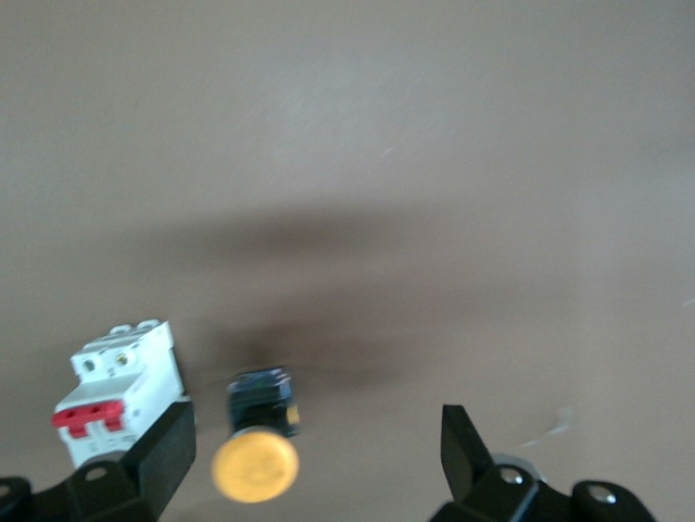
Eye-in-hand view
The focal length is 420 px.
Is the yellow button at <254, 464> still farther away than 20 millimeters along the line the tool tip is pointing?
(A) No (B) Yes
B
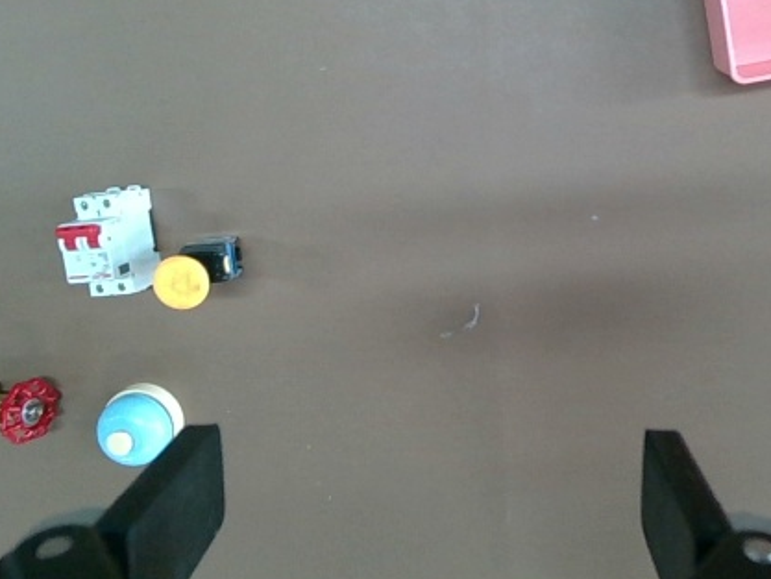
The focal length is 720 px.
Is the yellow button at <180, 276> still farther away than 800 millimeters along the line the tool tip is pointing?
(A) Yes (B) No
B
